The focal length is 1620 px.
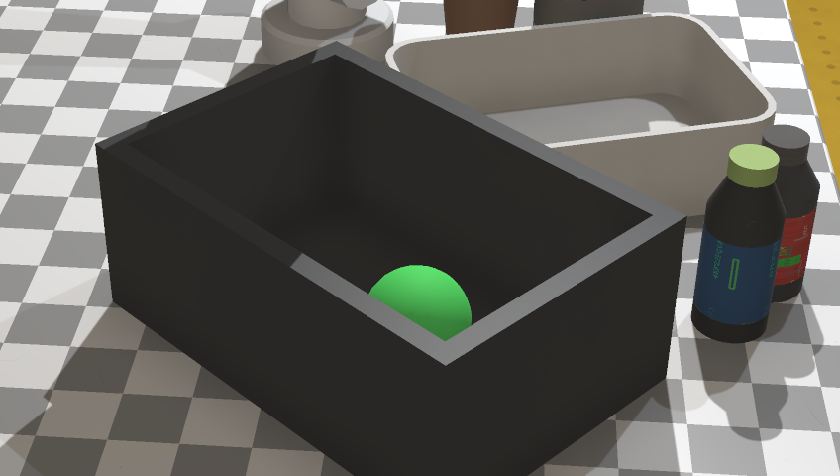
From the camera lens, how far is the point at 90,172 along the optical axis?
119.3 cm

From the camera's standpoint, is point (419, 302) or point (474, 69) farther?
point (474, 69)

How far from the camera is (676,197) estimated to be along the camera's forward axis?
1.14 m

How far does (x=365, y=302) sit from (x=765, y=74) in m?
0.59

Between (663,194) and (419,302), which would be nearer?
(419,302)

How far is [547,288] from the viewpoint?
87.7 cm

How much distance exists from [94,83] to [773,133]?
21.99 inches

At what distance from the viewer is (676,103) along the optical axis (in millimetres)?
1286

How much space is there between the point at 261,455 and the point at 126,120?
406mm

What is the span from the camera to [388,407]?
873mm

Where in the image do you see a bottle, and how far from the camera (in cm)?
(740,248), 99.5 cm

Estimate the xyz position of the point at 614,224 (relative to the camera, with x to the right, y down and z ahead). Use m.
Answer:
(0.116, -0.008, 0.964)

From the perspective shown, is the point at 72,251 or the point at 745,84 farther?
the point at 745,84

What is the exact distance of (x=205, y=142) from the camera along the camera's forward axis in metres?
1.04

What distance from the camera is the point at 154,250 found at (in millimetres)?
993

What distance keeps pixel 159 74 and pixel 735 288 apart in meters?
0.54

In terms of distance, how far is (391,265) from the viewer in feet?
3.59

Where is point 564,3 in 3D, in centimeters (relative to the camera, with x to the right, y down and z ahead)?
(11.3, -18.4, 127.4)
